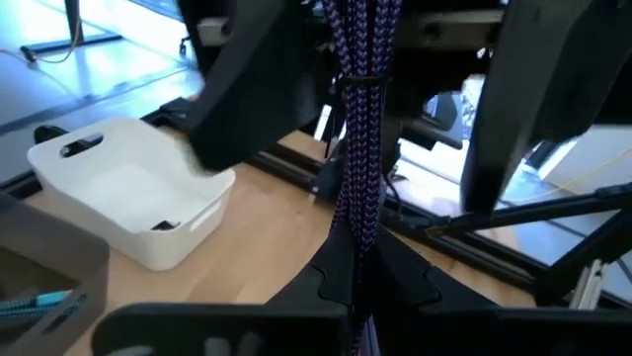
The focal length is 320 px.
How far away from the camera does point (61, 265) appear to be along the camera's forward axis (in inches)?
12.86

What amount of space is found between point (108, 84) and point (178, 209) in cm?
233.5

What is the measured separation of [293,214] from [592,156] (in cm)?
320.8

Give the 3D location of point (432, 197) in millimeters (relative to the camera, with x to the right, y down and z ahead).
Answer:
(223, 31, 632)

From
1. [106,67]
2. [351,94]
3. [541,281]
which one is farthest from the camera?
[106,67]

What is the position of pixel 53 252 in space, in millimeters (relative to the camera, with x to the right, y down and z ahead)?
(-271, 73, 323)

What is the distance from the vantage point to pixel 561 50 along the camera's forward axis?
0.218 ft

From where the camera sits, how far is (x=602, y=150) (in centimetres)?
261.2

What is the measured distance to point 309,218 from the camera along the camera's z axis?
511 millimetres

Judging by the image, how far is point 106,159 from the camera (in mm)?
437

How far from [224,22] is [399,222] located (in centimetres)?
46.0

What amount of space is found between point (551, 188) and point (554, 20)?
361.6cm

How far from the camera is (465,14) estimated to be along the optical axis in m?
0.104

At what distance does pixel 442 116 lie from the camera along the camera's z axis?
2.709 feet

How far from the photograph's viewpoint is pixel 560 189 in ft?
9.556

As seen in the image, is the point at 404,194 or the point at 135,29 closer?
the point at 404,194

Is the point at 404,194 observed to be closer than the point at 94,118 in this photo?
Yes

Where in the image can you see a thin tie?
[360, 81]
